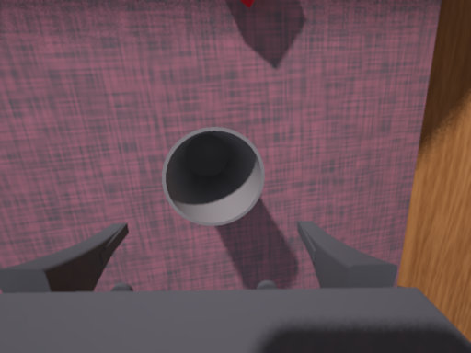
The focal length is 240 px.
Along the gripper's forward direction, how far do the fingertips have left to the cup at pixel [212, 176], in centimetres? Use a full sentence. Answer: The gripper's remaining advance to be level with the cup at pixel [212, 176] is 20 cm.
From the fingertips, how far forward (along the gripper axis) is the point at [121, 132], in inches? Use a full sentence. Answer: The point at [121, 132] lies ahead of the gripper tips, along the gripper axis, by 7 in.
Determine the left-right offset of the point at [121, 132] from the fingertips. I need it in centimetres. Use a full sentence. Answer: I need to move sideways to line up with the point at [121, 132], and the move is 12 cm to the left.
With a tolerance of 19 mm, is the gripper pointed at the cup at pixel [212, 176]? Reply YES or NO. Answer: NO
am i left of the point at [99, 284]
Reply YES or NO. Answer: NO
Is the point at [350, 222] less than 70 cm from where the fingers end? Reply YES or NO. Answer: YES
